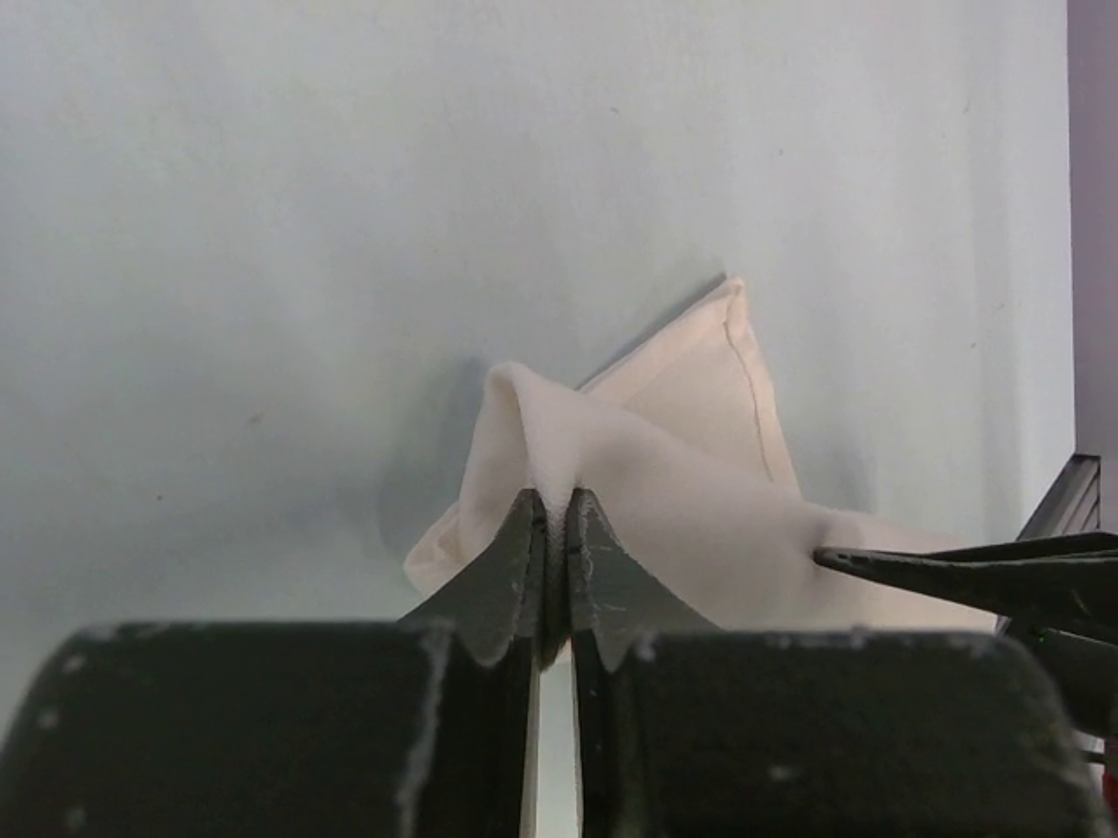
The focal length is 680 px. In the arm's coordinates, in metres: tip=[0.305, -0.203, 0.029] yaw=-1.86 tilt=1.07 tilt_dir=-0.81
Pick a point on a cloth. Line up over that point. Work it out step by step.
Cloth: at (673, 437)
Where the gripper would land: (492, 496)
Gap right in the image ≈ 0.063 m
Gap up in the image ≈ 0.013 m
Image right, in the arm's axes = (cos(yaw), sin(yaw)) = (cos(-1.86), sin(-1.86)) = (-0.285, -0.958)
Image up, in the arm's axes = (-sin(yaw), cos(yaw)) = (0.958, -0.285)
Move = gap right * image right + gap up * image up = 0.063 * (-0.285, -0.958) + 0.013 * (0.958, -0.285) = (-0.006, -0.064) m
Target = tip + move = (0.305, -0.203) + (-0.006, -0.064) = (0.299, -0.267) m
Distance to move = sqrt((-0.006)^2 + (-0.064)^2) = 0.064 m
Lined up before the move (within 0.02 m)? 0.064 >= 0.02, so no
